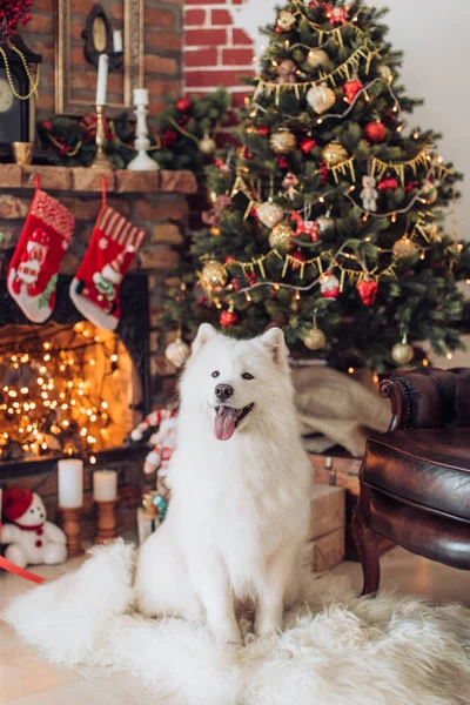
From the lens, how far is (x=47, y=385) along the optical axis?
380 centimetres

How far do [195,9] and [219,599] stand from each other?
2.98 m

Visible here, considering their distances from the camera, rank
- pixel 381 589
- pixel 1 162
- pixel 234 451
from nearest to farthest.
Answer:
pixel 234 451 → pixel 381 589 → pixel 1 162

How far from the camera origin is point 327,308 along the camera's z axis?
3572 millimetres

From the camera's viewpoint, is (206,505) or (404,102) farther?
(404,102)

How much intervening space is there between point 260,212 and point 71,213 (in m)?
0.81

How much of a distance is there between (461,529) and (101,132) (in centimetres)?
228

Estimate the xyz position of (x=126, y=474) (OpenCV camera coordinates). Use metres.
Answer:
(-0.49, 0.55, 3.97)

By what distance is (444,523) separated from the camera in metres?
2.53

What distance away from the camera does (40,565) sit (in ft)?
11.5

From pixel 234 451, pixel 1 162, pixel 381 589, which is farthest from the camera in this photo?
pixel 1 162

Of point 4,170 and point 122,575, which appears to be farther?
point 4,170

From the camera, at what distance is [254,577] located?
8.25 ft

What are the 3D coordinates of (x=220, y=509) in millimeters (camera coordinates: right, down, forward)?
(-41, 442, 2482)

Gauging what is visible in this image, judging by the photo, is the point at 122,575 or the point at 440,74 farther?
the point at 440,74

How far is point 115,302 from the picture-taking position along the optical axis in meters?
3.82

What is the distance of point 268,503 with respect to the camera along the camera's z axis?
2.50 m

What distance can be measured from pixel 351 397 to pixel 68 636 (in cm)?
164

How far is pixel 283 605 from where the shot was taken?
2742mm

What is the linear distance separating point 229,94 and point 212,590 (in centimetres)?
255

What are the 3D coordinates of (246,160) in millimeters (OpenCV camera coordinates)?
(47, -805, 3695)

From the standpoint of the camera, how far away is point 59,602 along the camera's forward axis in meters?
2.80

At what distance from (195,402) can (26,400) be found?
4.77 ft
